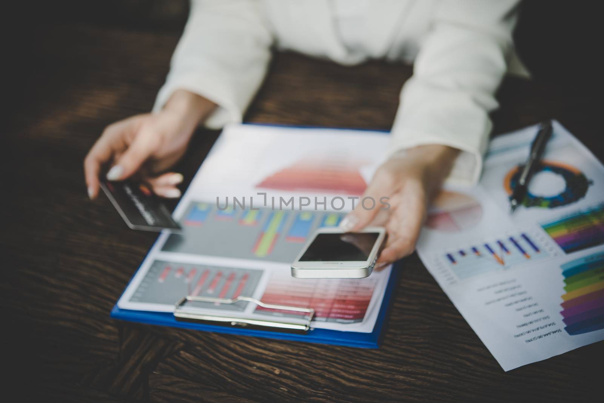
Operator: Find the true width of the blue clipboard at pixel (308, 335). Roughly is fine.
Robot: 23 cm
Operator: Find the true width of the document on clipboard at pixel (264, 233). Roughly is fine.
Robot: 22 cm
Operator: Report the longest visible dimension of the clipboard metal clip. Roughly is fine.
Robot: 11 cm
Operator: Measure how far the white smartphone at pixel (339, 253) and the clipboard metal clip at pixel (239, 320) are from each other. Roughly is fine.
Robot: 10 cm
